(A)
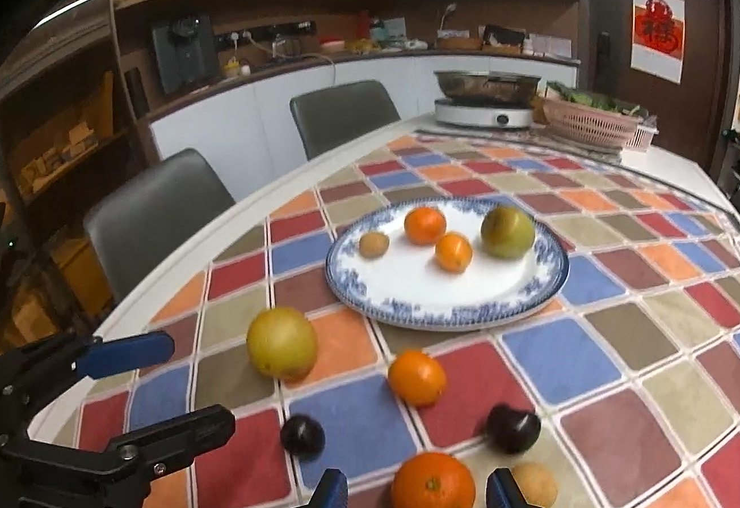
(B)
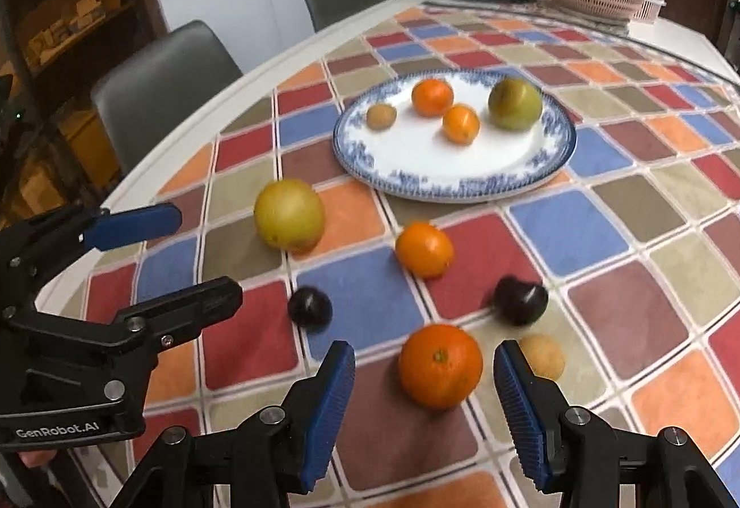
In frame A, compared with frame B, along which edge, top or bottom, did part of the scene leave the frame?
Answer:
bottom
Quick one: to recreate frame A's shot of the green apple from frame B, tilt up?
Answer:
yes
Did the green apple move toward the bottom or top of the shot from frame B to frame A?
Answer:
bottom
